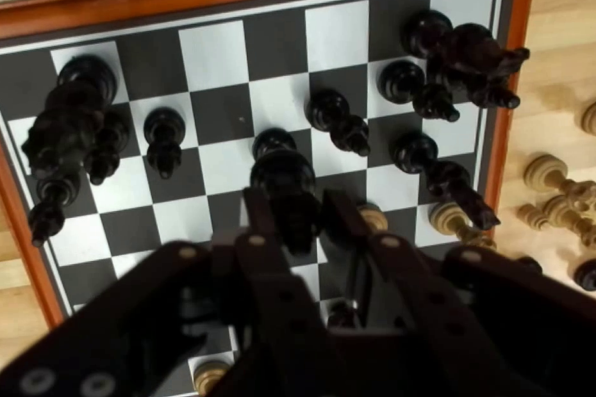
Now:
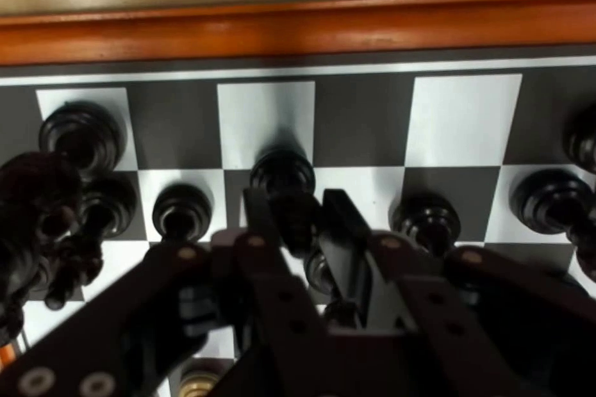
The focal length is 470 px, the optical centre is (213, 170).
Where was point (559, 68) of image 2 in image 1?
out of view
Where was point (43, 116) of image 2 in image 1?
[57, 69]
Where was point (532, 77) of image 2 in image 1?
[375, 1]
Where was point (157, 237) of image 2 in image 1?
[148, 148]
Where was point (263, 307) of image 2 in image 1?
on the gripper
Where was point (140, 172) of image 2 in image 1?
[131, 103]
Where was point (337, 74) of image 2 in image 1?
[256, 13]
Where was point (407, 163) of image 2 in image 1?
[310, 69]
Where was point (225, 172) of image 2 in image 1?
[191, 93]
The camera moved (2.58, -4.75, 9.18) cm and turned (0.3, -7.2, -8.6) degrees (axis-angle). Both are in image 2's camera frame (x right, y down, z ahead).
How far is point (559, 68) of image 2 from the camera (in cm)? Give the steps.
In image 1: out of view, so can't triangulate
Depth by eye ≈ 17.9 cm
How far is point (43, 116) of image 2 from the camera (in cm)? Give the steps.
In image 1: (57, 69)
Lens distortion: small
Corrected for the turn = (57, 69) rotated by (-0.3, 7.2, 8.6) degrees = (136, 57)
Shift in x = 136 - 43 = 93 px
Pixels from centre = 136 - 213 = -77 px
Depth = (focal length * move right - pixels from centre * move ahead) / shift = (470 * 2.58 - (-77) * 9.18) / 93 = (1212.6 - (-706.86)) / 93 = 1919.46 / 93 = 20.6 cm
